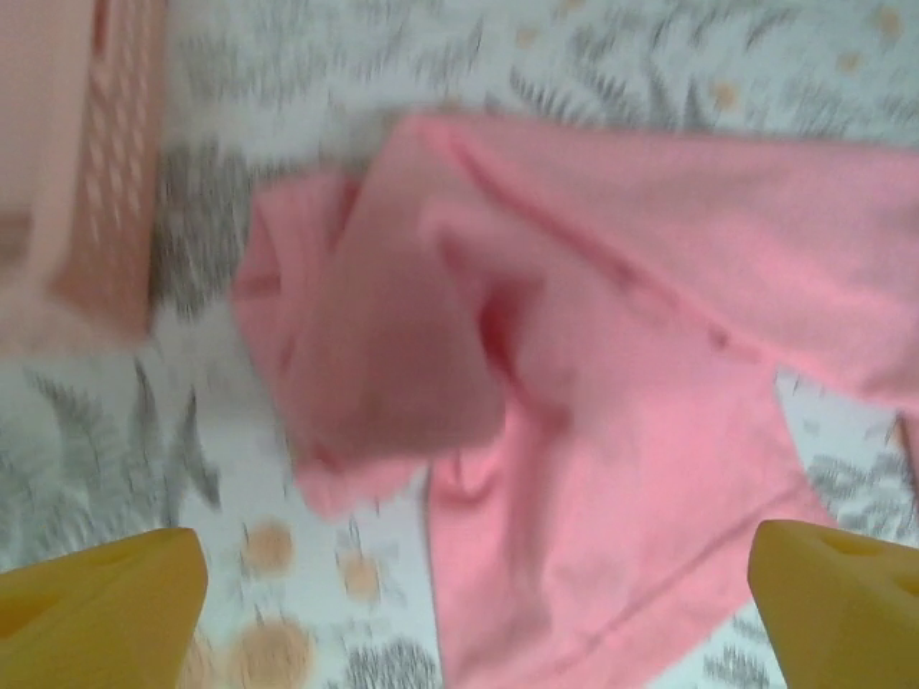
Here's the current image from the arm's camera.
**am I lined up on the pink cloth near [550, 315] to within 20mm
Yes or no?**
No.

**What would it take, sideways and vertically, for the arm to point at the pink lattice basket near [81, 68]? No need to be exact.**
To face the pink lattice basket head-on, the hand should translate 125mm left and 74mm up.

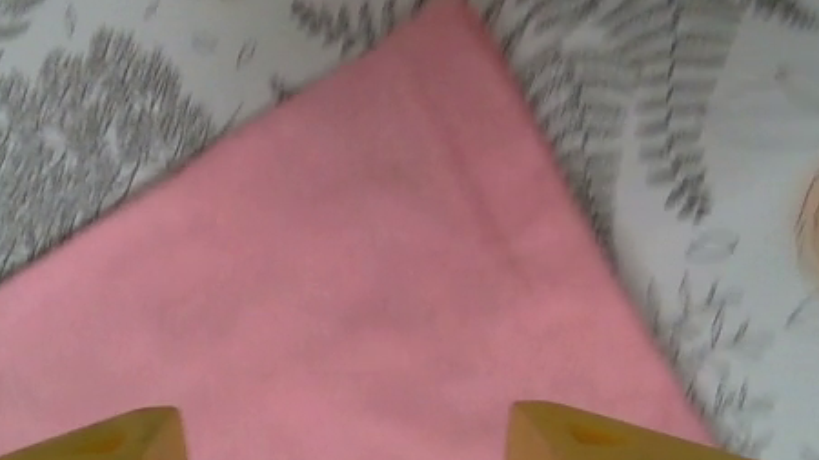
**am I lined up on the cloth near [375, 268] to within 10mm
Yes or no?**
No.

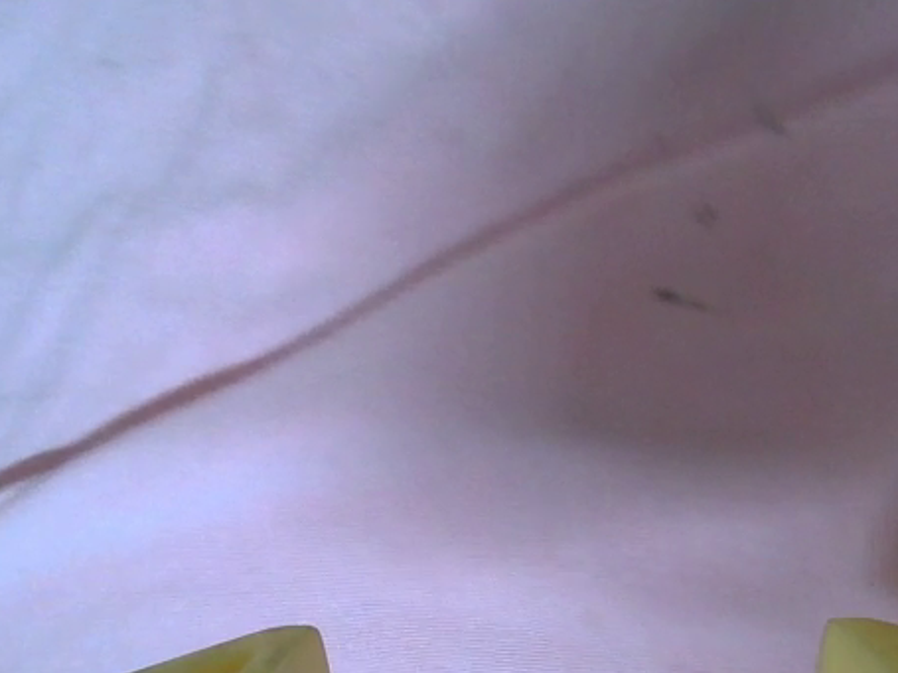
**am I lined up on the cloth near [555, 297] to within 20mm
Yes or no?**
No.

